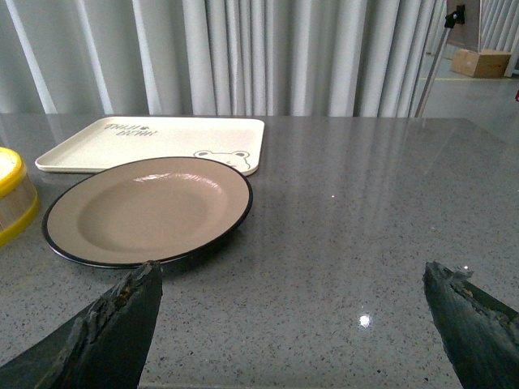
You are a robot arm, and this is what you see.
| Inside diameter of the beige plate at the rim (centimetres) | 20 cm |
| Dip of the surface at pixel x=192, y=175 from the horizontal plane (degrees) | 32 degrees |
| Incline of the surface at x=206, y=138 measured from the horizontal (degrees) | 1 degree |
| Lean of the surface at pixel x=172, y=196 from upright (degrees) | 82 degrees |
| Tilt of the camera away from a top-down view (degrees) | 60 degrees |
